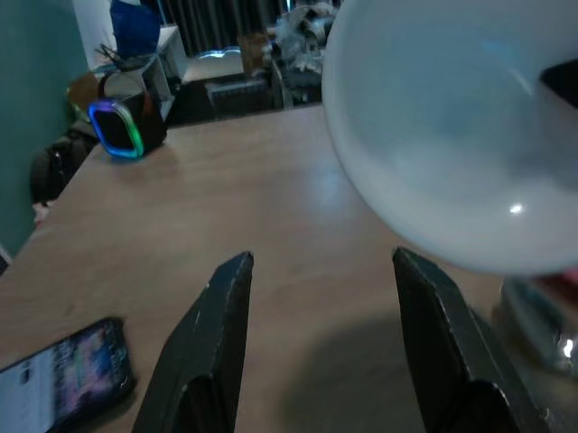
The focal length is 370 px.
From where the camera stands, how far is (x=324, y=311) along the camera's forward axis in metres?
0.28

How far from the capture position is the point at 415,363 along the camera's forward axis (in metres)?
0.09

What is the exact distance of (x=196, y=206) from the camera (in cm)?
42.8

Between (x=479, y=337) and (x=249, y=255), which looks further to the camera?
(x=249, y=255)

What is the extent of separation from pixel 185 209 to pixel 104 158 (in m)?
0.24

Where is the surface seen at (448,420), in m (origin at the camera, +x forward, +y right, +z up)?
(0.071, 0.030, -0.040)

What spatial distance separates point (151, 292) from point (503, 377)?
1.010 ft

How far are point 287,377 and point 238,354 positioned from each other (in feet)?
0.58

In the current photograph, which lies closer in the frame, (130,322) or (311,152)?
(130,322)

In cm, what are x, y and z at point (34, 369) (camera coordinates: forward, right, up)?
(26.3, -18.5, -11.0)

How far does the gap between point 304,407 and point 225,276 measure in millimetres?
174

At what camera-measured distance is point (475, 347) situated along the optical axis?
0.07 metres

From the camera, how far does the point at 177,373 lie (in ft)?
0.21

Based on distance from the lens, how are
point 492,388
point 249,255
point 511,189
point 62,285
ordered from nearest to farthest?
point 492,388, point 249,255, point 511,189, point 62,285

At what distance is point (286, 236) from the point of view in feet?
1.18

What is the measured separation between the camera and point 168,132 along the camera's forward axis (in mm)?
627

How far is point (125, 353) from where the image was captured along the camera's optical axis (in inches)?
10.52

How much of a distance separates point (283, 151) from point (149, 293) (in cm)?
27.0

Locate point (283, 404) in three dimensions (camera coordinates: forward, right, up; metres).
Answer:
(0.230, -0.006, -0.118)

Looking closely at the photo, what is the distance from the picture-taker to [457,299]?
78mm

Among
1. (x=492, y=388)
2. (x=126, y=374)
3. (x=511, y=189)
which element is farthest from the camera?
(x=126, y=374)

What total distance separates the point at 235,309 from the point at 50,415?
23.5 cm

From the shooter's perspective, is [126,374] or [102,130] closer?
[126,374]
